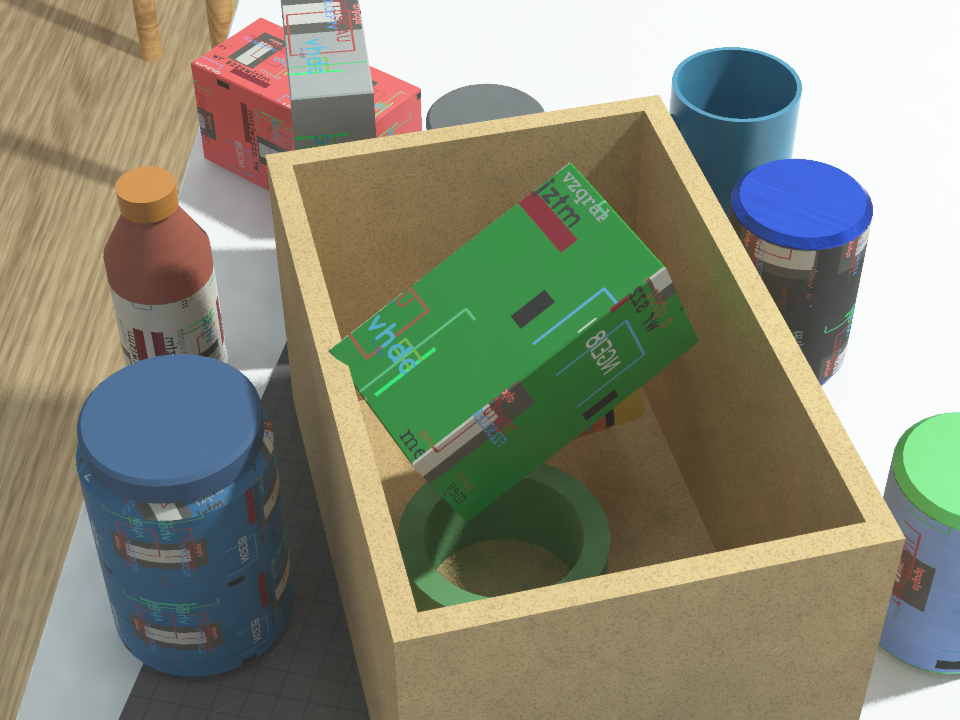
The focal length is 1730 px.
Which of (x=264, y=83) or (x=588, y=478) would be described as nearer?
(x=588, y=478)

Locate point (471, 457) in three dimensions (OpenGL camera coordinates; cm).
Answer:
(-0.4, -4.1, -73.0)

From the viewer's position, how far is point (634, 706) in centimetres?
69.6

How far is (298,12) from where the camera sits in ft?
2.98

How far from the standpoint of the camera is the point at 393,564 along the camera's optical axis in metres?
0.66

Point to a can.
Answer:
(806, 249)

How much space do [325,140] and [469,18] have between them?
0.39m

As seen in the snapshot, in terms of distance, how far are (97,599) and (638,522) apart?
0.902 feet

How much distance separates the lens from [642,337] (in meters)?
0.74

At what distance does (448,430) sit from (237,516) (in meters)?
0.11

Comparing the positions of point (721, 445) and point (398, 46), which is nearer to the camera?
point (721, 445)

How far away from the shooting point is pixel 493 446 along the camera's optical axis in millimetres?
734

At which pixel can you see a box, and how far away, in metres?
[518, 342], 0.713 metres

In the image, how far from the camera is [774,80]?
103.5 cm

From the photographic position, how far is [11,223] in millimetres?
2028

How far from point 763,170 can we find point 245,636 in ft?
1.20

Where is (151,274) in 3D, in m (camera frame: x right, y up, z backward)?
(-0.167, 0.043, -0.882)

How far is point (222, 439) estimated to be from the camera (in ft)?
2.45

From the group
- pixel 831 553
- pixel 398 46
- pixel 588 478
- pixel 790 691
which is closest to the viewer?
pixel 831 553
